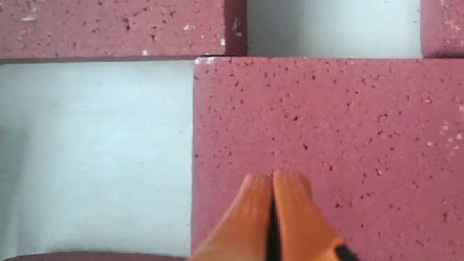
Relative to the gripper, the brick at pixel [432, 159] is on the right.
The fingertips would come level with the brick at pixel [432, 159] after a forward move of 7.0 cm.
